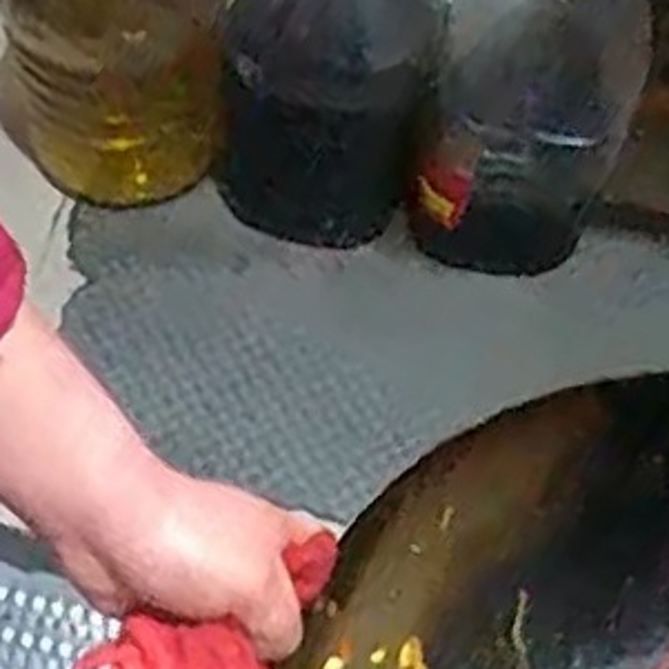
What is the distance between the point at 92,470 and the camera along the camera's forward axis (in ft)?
1.663

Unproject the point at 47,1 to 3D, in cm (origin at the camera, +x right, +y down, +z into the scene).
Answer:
(-37.4, -43.3, 166.0)

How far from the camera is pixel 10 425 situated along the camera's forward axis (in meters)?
0.497

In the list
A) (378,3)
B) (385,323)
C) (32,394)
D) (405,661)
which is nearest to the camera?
(32,394)

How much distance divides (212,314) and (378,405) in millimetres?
245

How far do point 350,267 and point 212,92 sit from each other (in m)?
0.275

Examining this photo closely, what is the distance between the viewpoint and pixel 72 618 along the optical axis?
1424mm

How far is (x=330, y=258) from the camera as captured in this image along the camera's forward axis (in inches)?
63.19

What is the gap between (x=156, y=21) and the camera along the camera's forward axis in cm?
157.9

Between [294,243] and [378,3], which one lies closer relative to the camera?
[378,3]

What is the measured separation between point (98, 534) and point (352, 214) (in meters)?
1.103

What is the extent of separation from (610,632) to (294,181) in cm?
102.5

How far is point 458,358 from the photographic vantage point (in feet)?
5.065

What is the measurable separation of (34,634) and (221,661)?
0.974m

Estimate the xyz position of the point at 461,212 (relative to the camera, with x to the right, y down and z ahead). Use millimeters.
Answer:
(147, -143, 1536)

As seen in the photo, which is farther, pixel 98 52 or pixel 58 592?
pixel 98 52

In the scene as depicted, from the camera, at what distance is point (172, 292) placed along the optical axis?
1.641 meters

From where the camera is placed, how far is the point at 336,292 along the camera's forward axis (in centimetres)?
159.8

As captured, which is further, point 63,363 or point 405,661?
point 405,661

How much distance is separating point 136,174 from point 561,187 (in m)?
0.557

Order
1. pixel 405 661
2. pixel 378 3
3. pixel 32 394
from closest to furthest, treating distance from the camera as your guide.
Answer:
pixel 32 394 → pixel 405 661 → pixel 378 3

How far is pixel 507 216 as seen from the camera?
4.962 ft

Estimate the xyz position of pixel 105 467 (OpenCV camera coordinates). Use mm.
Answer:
(-93, 54, 508)
